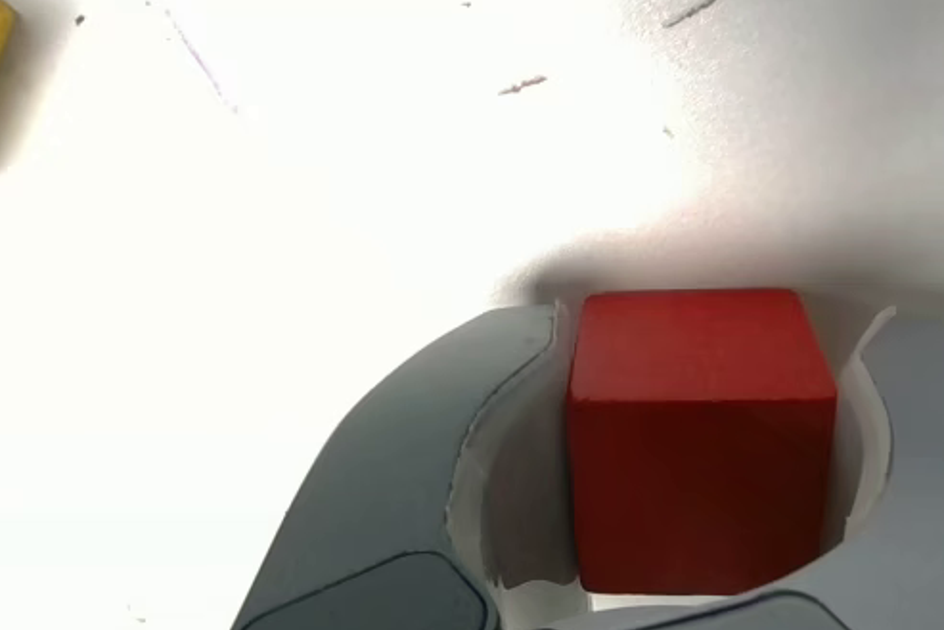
To pick up the red cube, how wide is it across, in m? Answer in JSON.
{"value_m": 0.039}
Let me know the length of the red cube. (Unit: m) Answer in JSON.
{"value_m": 0.054}
Checking: how far is the red cube from my camera right now, in m? Answer in JSON.
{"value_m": 0.108}
